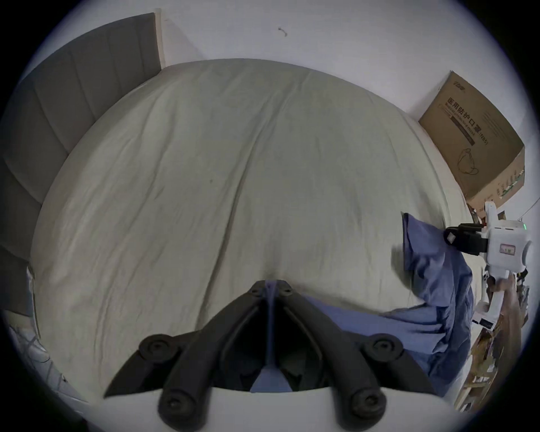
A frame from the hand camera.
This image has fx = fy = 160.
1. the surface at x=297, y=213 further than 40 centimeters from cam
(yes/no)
no
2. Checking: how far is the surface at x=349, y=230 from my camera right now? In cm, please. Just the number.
17.1
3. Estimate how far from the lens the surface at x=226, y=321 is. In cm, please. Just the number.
6.3
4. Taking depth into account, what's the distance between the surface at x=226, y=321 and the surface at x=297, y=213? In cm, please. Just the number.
13.1
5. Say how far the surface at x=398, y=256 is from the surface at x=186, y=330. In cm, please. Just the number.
25.9
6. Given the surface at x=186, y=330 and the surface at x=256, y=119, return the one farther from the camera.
surface at x=256, y=119
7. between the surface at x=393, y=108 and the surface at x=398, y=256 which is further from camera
surface at x=393, y=108
